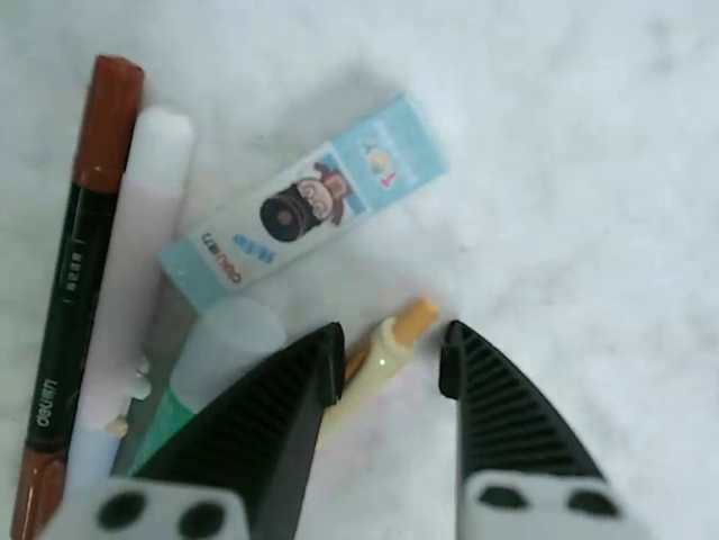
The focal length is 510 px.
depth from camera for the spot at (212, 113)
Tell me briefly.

Close to 11.7 cm.

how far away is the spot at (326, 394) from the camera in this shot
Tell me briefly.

Its depth is about 12.4 cm.

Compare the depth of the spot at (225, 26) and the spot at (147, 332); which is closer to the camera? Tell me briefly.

Closer: the spot at (225, 26)

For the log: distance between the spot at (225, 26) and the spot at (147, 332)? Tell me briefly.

Somewhere around 8.1 cm.

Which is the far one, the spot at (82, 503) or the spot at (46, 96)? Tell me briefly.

The spot at (46, 96) sits farther back.

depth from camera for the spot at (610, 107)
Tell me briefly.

11.2 cm from the camera.

